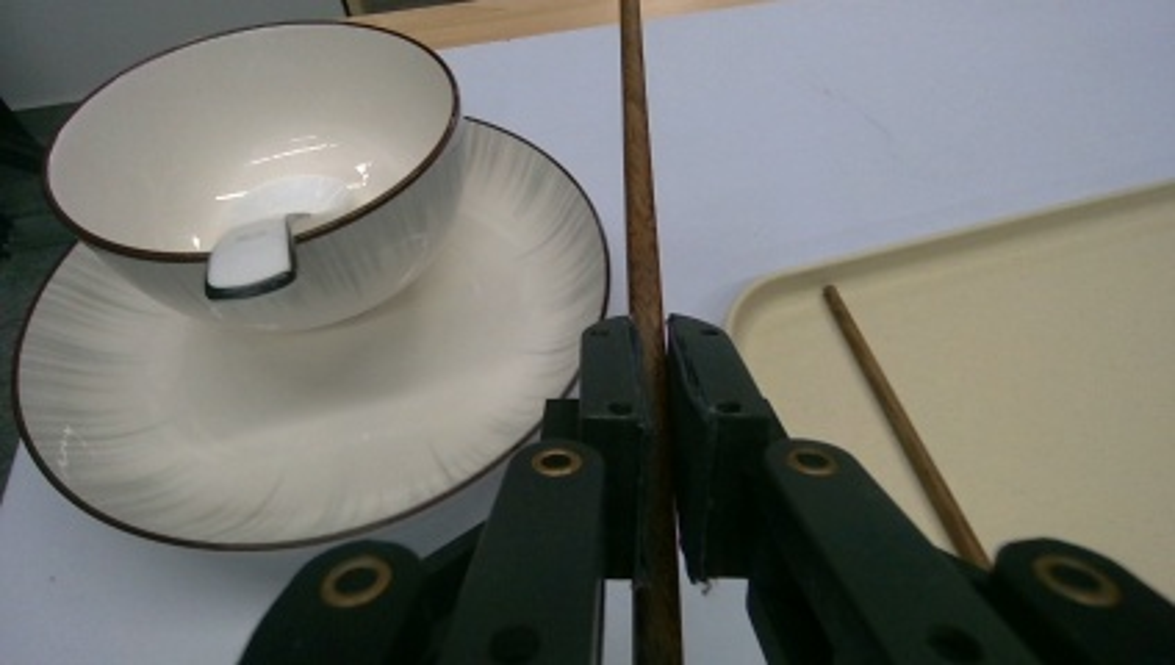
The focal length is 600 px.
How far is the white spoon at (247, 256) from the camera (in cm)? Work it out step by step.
Actual size ~ 1.9 cm
Opposite edges: (209, 256), (295, 256)
Size in pixels = 295 - 209 = 86 px
Distance = focal length * actual size / size in pixels = 600 * 1.9 / 86 = 13.3 cm
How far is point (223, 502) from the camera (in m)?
0.17
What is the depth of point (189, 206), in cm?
20.1
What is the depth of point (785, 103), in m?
0.31
